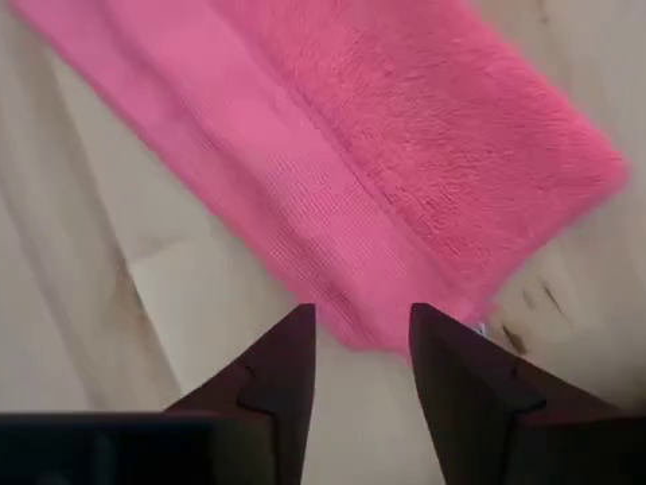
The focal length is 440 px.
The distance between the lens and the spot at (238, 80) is 210 millimeters.
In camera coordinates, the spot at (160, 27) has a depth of 216 millimeters.
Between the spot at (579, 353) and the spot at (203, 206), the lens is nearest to the spot at (579, 353).
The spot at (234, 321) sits 224 millimeters from the camera.
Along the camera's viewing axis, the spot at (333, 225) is 202 millimeters out.
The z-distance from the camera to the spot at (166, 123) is 221 millimeters.
